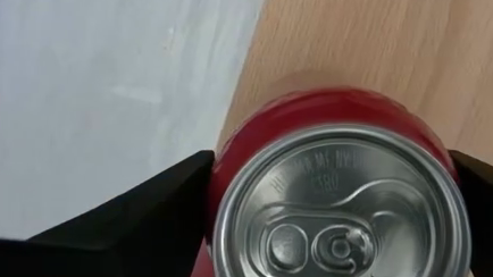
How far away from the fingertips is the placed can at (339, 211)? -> 2.8 centimeters
